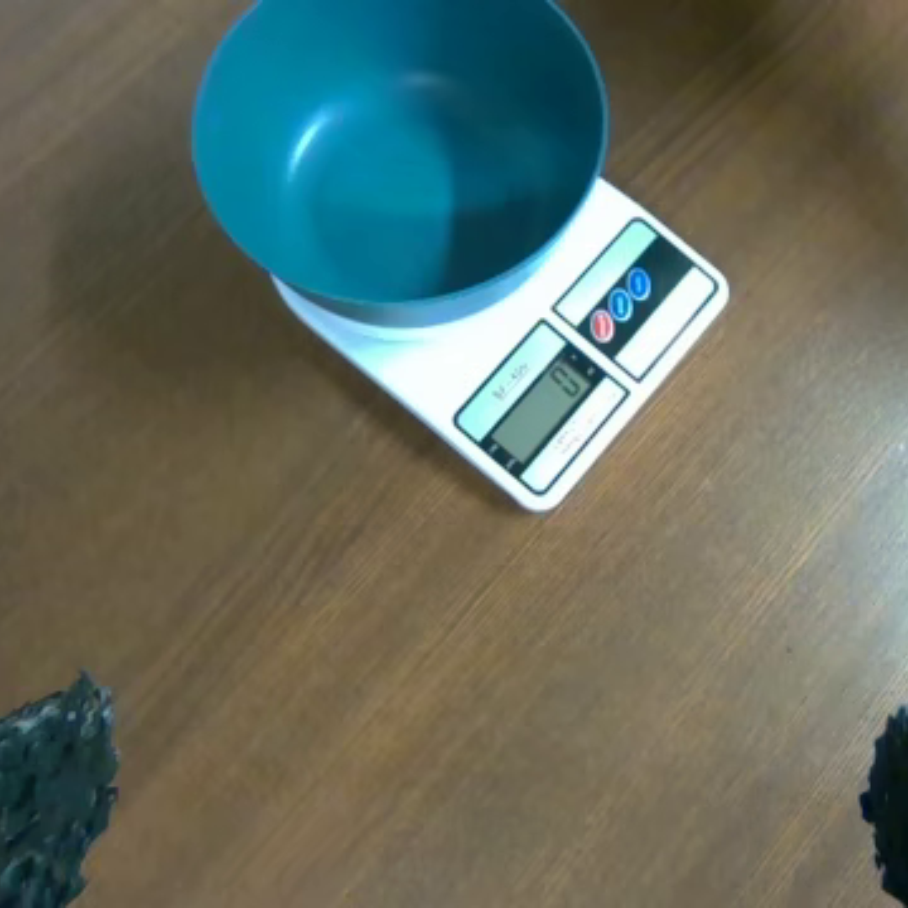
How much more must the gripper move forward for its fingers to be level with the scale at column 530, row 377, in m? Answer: Estimated 0.296 m.
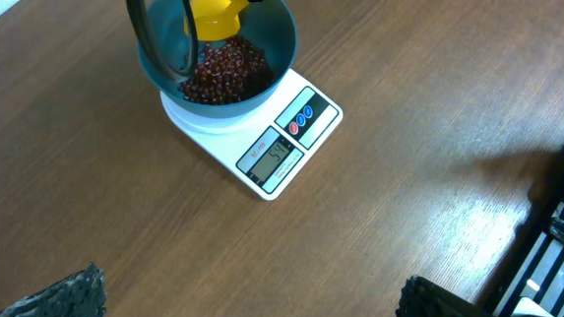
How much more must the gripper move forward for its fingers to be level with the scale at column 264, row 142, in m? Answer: Estimated 0.300 m.
